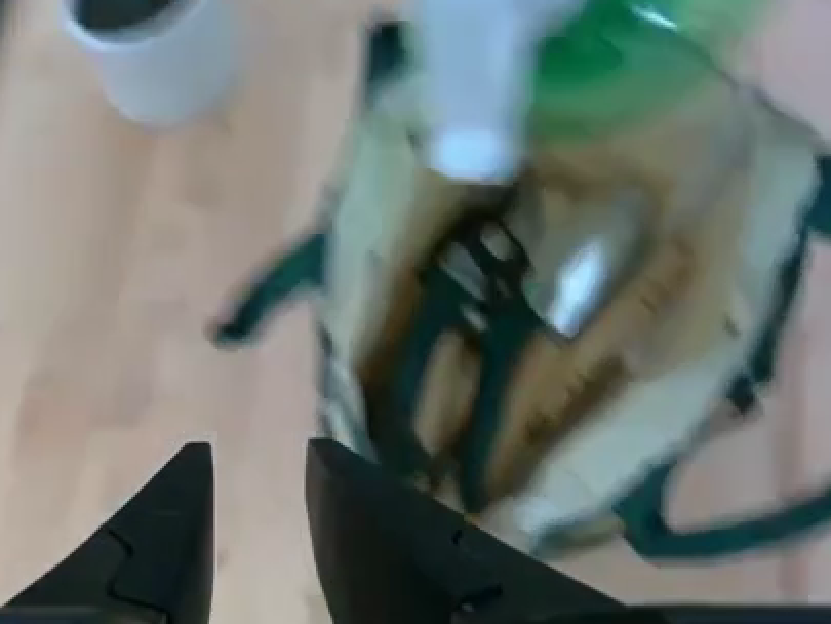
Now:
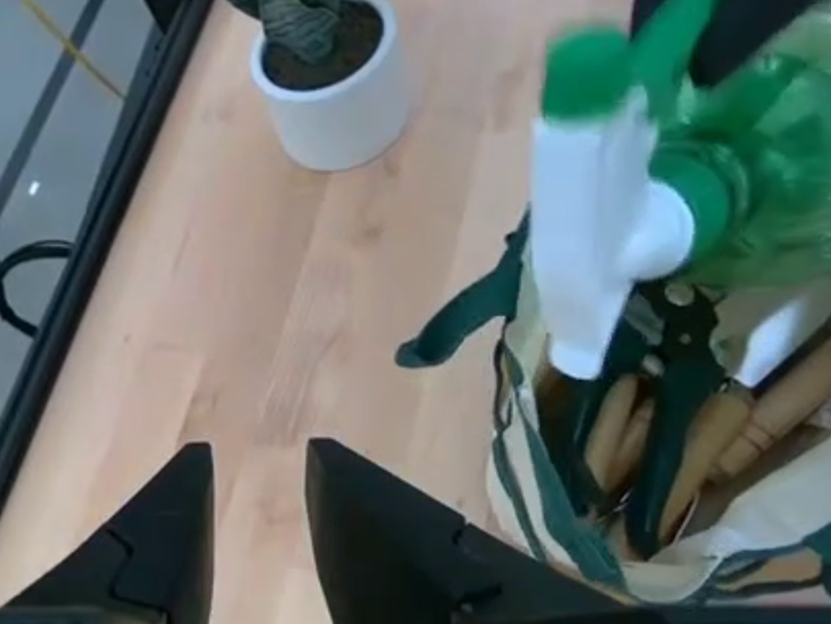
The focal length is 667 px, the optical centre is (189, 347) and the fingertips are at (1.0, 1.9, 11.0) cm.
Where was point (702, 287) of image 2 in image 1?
[518, 236]
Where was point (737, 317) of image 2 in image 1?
[546, 262]
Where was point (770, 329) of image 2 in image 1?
[577, 270]
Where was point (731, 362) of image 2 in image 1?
[541, 305]
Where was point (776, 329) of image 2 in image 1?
[585, 270]
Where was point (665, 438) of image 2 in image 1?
[485, 393]
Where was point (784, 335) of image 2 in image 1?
[595, 277]
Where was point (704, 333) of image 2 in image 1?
[517, 280]
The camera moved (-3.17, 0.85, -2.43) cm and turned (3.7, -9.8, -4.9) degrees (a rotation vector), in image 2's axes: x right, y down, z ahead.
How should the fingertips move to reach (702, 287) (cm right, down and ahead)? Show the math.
Same point in image 1: (518, 236)
Lens distortion: small, but the point shifts too little to triangulate reliably
Depth ≈ 24.0 cm
Right of the camera ≈ 18.7 cm
Down from the camera ≈ -2.2 cm
From the fingertips = (right, down, depth) - fingertips = (18.7, -2.2, 24.0) - (1.0, 1.9, 11.0) = (17.7, -4.1, 13.0) cm
Would the fingertips close on that exact spot? no
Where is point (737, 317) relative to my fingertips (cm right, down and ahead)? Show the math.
Same point in image 1: (546, 262)
Lens distortion: small, but the point shifts too little to triangulate reliably
Depth ≈ 24.0 cm
Right of the camera ≈ 20.0 cm
Down from the camera ≈ -1.1 cm
From the fingertips = (right, down, depth) - fingertips = (20.0, -1.1, 24.0) - (1.0, 1.9, 11.0) = (19.0, -3.0, 13.0) cm
Would the fingertips close on that exact spot? no
